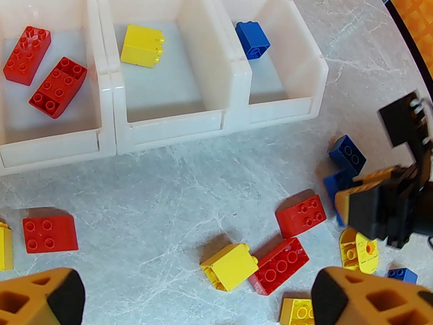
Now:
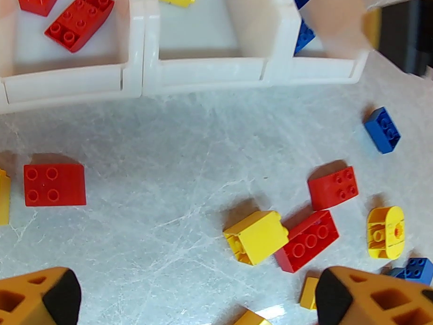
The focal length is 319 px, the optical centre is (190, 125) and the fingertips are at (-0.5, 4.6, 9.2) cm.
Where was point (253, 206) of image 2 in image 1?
[226, 240]
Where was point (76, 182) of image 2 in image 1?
[68, 231]
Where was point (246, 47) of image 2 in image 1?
[207, 99]
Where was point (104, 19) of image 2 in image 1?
[79, 85]
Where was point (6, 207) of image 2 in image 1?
[10, 255]
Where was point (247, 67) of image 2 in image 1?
[208, 119]
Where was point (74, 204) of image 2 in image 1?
[68, 249]
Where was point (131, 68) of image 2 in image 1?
[105, 132]
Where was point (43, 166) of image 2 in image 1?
[39, 219]
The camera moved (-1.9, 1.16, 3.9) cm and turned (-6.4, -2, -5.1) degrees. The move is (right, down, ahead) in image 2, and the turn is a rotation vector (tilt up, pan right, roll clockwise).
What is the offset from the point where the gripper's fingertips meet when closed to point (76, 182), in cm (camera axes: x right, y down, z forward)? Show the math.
In image 1: (68, 231)
Lens distortion: small
With the camera's turn undone = (68, 231) rotated by (6.4, 2, 5.1) degrees = (77, 181)
Disparity in x = 77 - 76 = 1 px, too small to triangulate
Estimated depth: about 22.7 cm
Right of the camera: about -8.6 cm
Down from the camera: about 4.3 cm
Offset = (right, down, depth) - fingertips = (-8.6, 4.3, 22.7) - (-0.5, 4.6, 9.2) = (-8.1, -0.3, 13.5) cm
Is that point where the fingertips would close? no
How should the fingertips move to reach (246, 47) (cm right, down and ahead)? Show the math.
In image 1: (207, 99)
Lens distortion: small
With the camera's turn undone = (207, 99) rotated by (6.4, 2, 5.1) degrees = (222, 65)
Disparity in x = 222 - 246 = -24 px
Pixels from centre = 222 - 190 = 32 px
Depth = (focal length * move right - pixels from centre * move ahead) / disparity = (319 * (-1.9) - 32 * 3.9) / (-24) = (-606.1 - 124.8) / (-24) = -730.9 / (-24) = 30.5 cm
Right of the camera: about 5.5 cm
Down from the camera: about -7.7 cm
Offset = (right, down, depth) - fingertips = (5.5, -7.7, 30.5) - (-0.5, 4.6, 9.2) = (6.0, -12.3, 21.3) cm
Is that point where the fingertips would close? no
